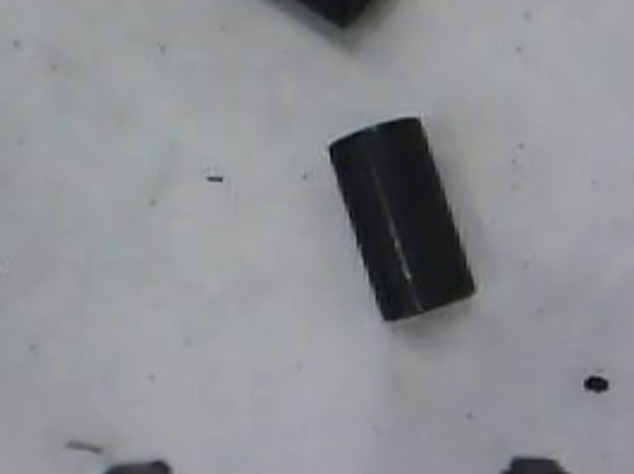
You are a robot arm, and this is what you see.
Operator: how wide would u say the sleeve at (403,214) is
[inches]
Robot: ~0.7 in
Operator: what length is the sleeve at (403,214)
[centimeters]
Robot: ~3.5 cm
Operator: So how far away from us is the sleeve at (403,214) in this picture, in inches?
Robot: ~8.2 in
